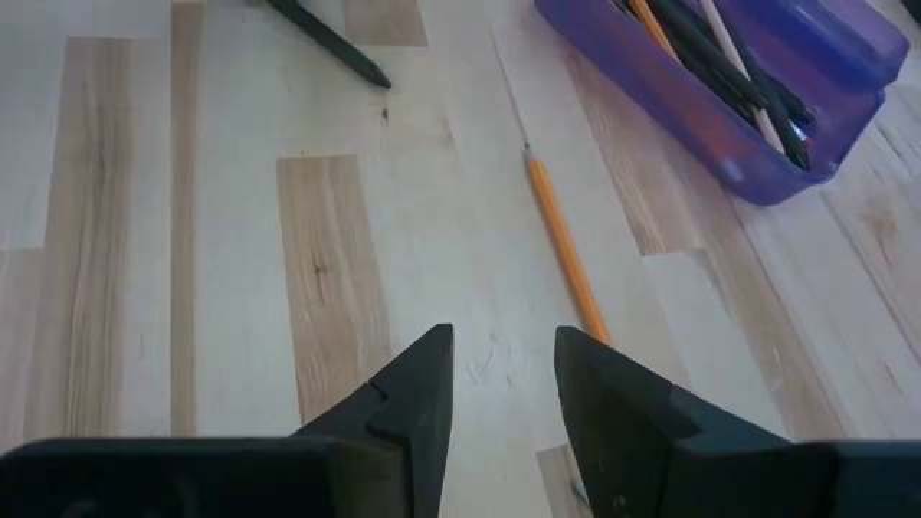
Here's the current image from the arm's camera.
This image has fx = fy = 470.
Q1. Which thirds line would the purple supply box at 826,43 have to cross the centre of the frame to reach: right or left?
A1. Left.

Q2. Someone meant to say 'the left one' of the orange pencil at 586,304 and the black pen at 363,71, as the camera sees them, but said 'the right one' by mistake. Which did they intend, the orange pencil at 586,304 or the black pen at 363,71?
A2. The black pen.

Q3. If a tape measure were stretched from the black pen at 363,71 to the orange pencil at 586,304, which way would it unroll in the image, left or right?
A3. Right.

Q4. If the camera pans steadily, which direction, left or right, keeps the purple supply box at 826,43 in view the longest?
A4. Right.

Q5. Trimming the image from the bottom edge upward, which of the orange pencil at 586,304 or the black pen at 363,71 stays visible longer?
A5. The black pen.

